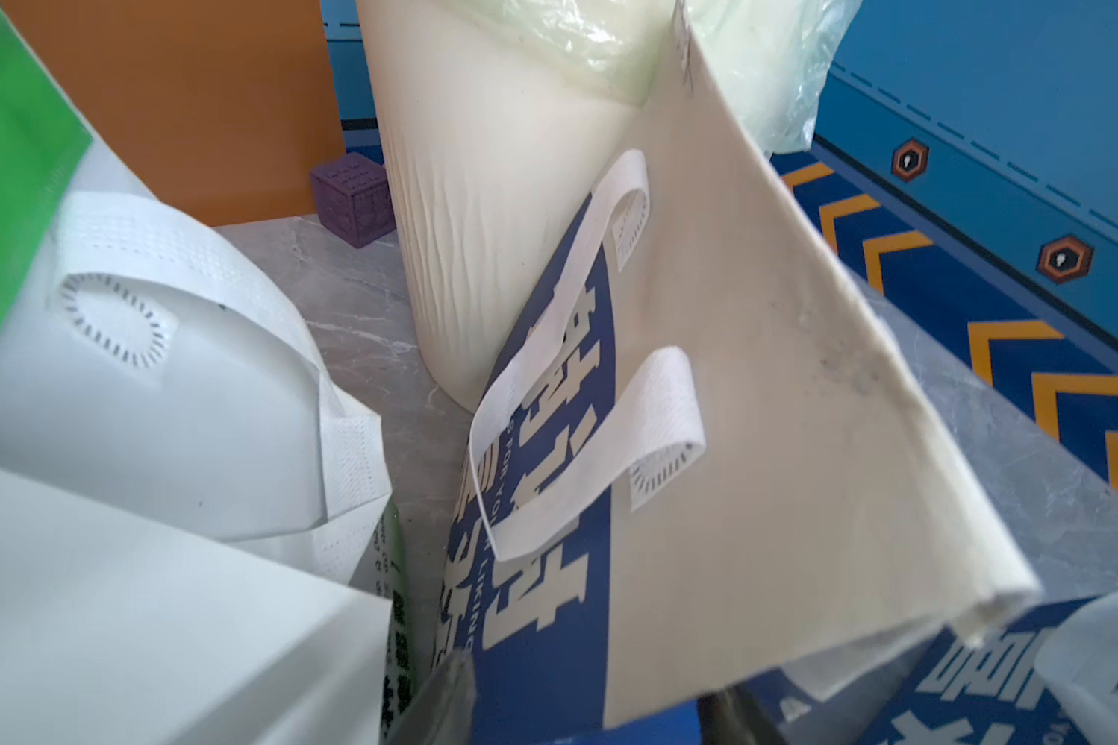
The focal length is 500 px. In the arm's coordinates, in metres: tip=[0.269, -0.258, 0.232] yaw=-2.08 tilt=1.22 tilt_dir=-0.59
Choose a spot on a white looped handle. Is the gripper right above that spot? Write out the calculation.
White looped handle: at (645, 443)
Spot straight below the gripper: (575, 696)
Offset right in the image ~ 0.009 m
Offset up in the image ~ 0.039 m
Image right, in the arm's axes = (cos(yaw), sin(yaw)) = (cos(-2.08), sin(-2.08)) = (-0.487, -0.873)
Image up, in the arm's axes = (-sin(yaw), cos(yaw)) = (0.873, -0.487)
Move = offset right * image right + offset up * image up = 0.009 * (-0.487, -0.873) + 0.039 * (0.873, -0.487) = (0.030, -0.027) m
Goal = tip + move = (0.269, -0.258) + (0.030, -0.027) = (0.299, -0.285) m
Distance to move = sqrt(0.030**2 + (-0.027)**2) = 0.040 m
Lined up (within 0.02 m)? 0.040 >= 0.02, so no
